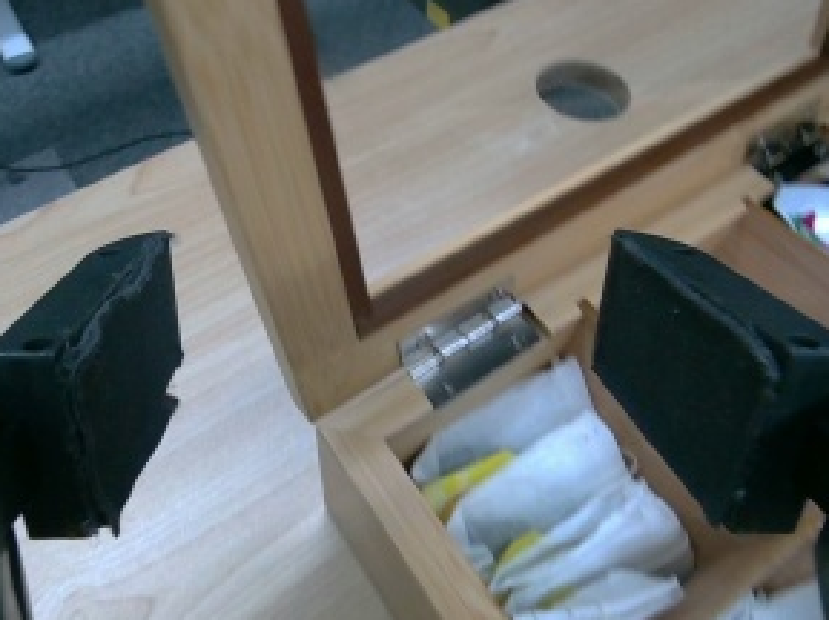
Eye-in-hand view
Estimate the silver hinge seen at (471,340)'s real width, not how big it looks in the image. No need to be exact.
2 centimeters
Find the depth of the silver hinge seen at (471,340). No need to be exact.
16 centimeters
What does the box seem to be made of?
It seems to be made of light-coloured wood.
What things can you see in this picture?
There is an open wooden box holding white and yellow packets, a light wood table with a round hole, metal hinges, and two black gripper fingers.
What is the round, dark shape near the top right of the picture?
It is a round hole cut through the tabletop.
